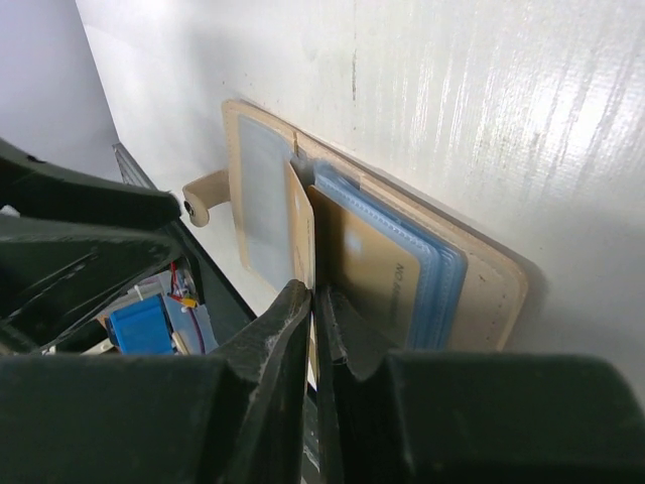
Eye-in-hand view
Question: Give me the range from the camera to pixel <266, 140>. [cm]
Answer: Approx. 17.7 centimetres

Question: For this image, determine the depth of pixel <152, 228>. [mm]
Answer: Approx. 242 millimetres

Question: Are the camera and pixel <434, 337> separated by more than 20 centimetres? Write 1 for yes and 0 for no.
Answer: 0

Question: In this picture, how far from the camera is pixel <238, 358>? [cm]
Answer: Approx. 7.5 centimetres

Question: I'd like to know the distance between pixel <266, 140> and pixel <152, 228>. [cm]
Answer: Approx. 10.9 centimetres

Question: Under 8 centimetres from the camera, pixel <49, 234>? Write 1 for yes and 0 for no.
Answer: 0

